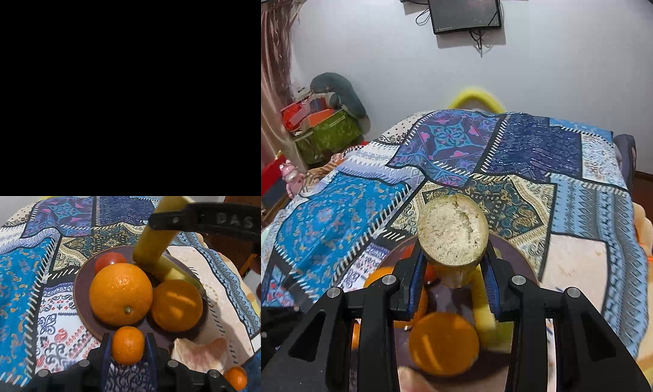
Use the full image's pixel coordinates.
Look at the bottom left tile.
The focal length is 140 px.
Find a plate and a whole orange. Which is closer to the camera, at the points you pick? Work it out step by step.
Plate: pixel (83, 300), depth ≈ 16.4 cm
Whole orange: pixel (121, 294), depth ≈ 12.5 cm
Depths: 12.5 < 16.4
Closer: whole orange
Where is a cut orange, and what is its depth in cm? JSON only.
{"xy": [176, 305], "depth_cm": 14.2}
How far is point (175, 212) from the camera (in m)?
0.096
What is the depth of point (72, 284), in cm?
18.7
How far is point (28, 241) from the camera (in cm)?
23.4
